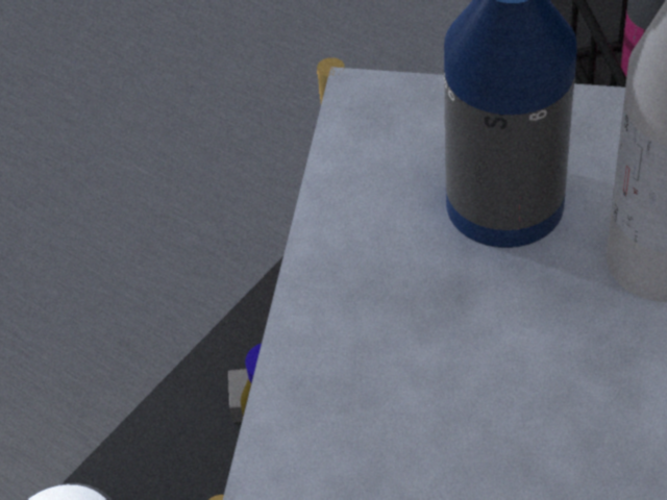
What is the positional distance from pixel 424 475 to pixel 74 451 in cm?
124.9

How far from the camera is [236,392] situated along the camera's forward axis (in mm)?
1095

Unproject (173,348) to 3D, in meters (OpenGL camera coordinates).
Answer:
(-0.218, -0.134, -1.976)

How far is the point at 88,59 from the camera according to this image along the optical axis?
2.369 metres

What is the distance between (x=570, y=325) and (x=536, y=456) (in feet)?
0.271

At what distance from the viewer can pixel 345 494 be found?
69.5 centimetres

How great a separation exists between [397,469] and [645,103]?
8.31 inches

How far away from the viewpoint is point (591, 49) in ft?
4.136

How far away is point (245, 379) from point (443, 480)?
16.67 inches

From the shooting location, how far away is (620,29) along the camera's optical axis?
1.321m

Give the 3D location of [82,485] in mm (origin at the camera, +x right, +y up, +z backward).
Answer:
(-179, -168, -1037)

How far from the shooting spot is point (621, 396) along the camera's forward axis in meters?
0.720

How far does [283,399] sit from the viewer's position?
28.88 inches

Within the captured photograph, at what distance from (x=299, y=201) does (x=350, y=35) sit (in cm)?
157.8

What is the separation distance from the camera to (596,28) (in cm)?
124.0

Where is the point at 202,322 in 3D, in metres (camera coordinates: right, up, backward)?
(-0.180, -0.100, -2.002)

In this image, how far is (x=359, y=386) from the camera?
0.735 metres
